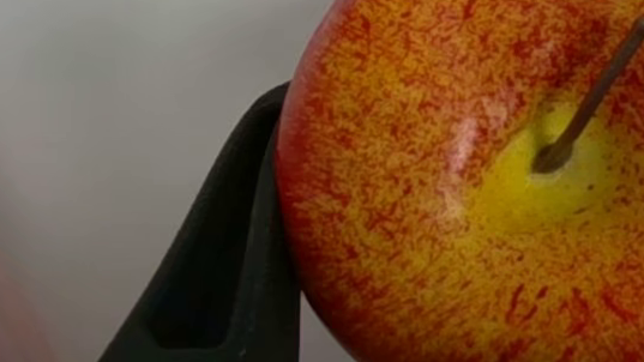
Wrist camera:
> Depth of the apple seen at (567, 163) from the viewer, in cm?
About 8 centimetres
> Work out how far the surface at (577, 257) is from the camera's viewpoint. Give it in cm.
About 8 centimetres
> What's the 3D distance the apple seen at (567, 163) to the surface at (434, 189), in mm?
About 15 millimetres
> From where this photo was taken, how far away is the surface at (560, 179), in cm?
About 8 centimetres
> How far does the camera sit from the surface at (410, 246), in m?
About 0.08 metres
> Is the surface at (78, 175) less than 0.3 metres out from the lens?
Yes
